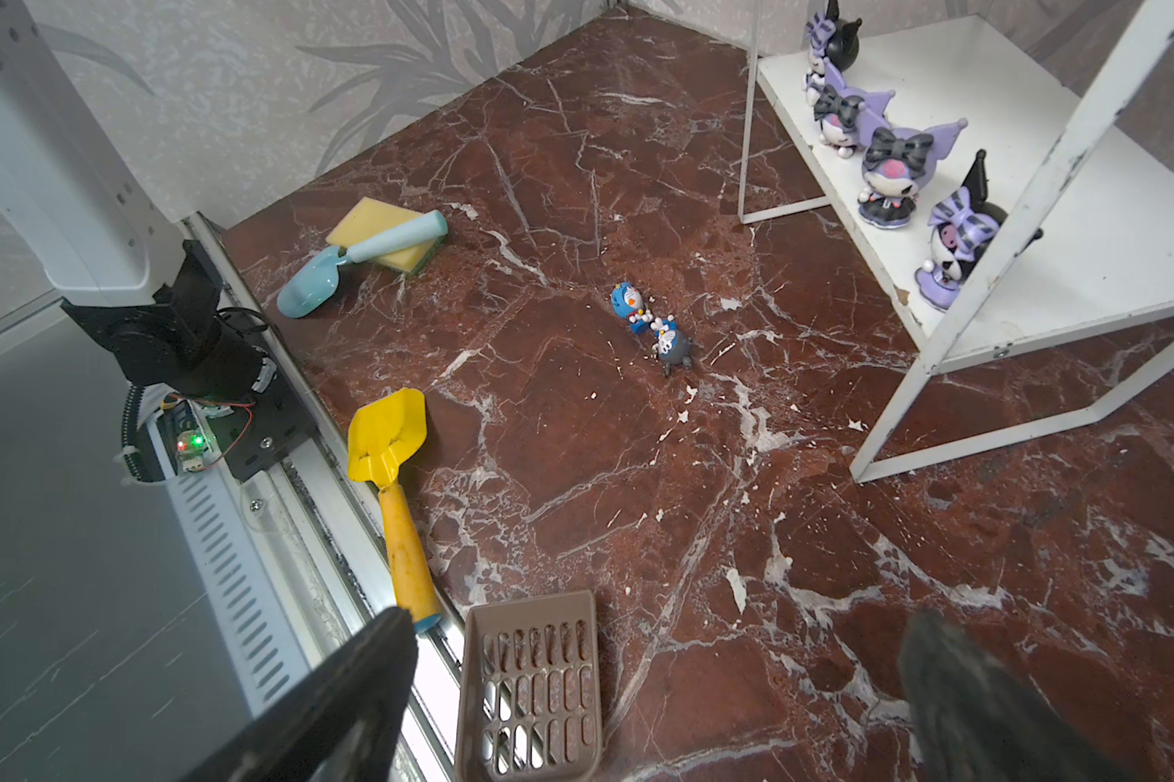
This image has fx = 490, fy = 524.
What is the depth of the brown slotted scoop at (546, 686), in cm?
31.2
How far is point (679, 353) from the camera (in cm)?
43.7
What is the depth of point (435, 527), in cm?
39.3
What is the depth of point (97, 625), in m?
0.37
